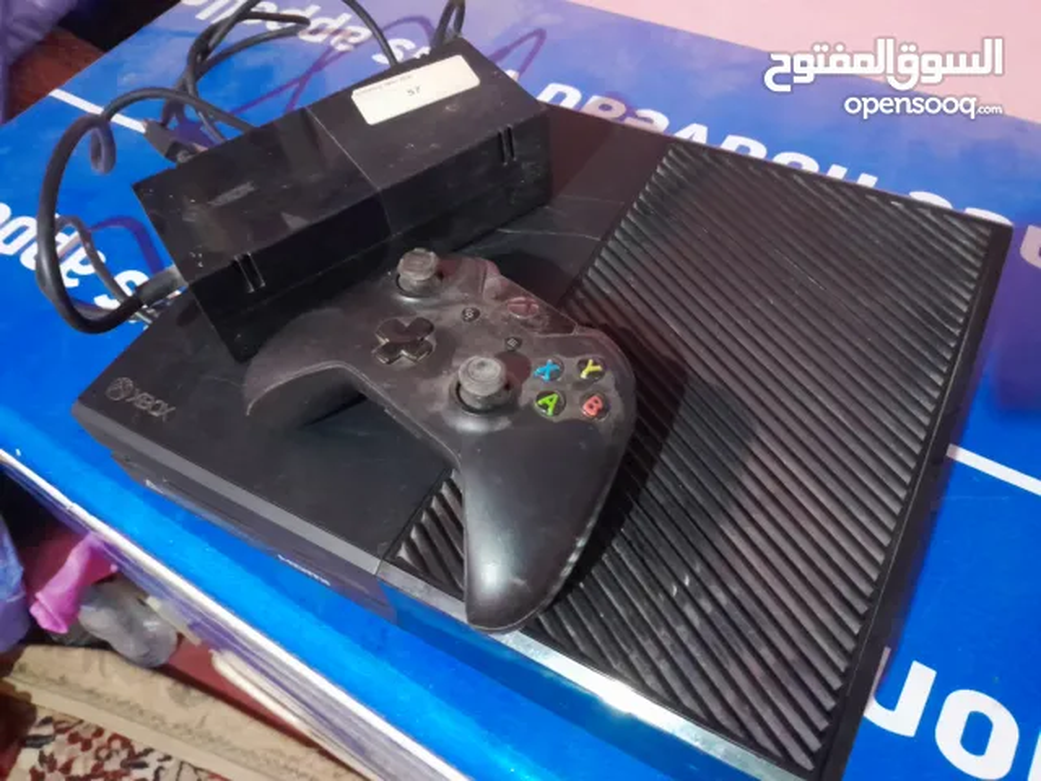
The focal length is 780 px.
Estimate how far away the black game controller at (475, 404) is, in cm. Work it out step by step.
Endpoints: (278, 331), (557, 594)
Real size ~ 14.3 cm
Size in pixels = sqrt((557 - 278)**2 + (594 - 331)**2) = 383 px
Distance = focal length * real size / size in pixels = 780 * 14.3 / 383 = 29.1 cm
